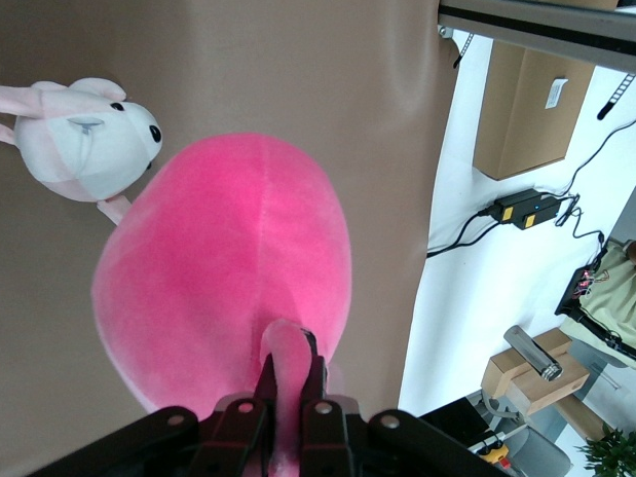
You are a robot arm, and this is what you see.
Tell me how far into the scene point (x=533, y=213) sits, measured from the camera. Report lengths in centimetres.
About 92.3 centimeters.

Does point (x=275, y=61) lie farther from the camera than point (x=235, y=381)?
Yes.

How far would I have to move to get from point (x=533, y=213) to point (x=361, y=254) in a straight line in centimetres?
About 45.0 centimeters.

